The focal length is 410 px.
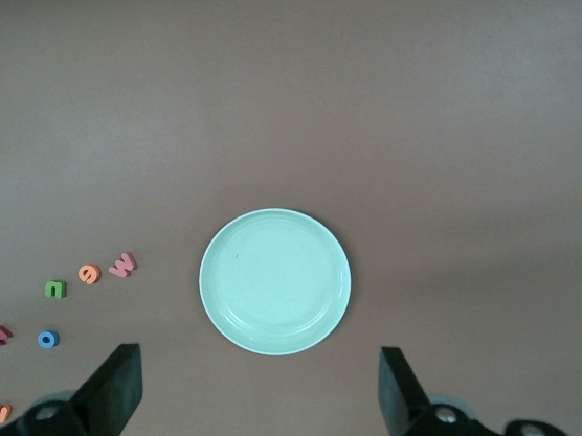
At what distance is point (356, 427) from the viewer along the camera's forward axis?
0.58m

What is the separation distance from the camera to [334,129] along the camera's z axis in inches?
20.64

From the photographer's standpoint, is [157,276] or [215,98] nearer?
[215,98]

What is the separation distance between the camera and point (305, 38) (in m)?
0.51

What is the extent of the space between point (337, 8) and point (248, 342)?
0.45 metres

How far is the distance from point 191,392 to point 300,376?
160mm

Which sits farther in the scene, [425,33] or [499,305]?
[499,305]

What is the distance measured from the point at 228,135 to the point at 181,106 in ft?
0.24

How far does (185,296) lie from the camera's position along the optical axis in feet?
1.85

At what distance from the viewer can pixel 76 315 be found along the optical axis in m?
0.57

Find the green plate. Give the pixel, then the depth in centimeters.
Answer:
[275, 280], 55.2 centimeters

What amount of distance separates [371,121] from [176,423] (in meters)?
0.51

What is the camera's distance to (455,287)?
0.55m

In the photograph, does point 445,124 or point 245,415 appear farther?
point 245,415

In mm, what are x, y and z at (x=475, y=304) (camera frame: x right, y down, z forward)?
(251, 118, 550)

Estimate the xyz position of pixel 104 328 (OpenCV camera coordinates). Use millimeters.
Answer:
(-266, 158, 576)

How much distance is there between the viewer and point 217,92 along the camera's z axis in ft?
1.72

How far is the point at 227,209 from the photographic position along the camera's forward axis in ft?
1.79
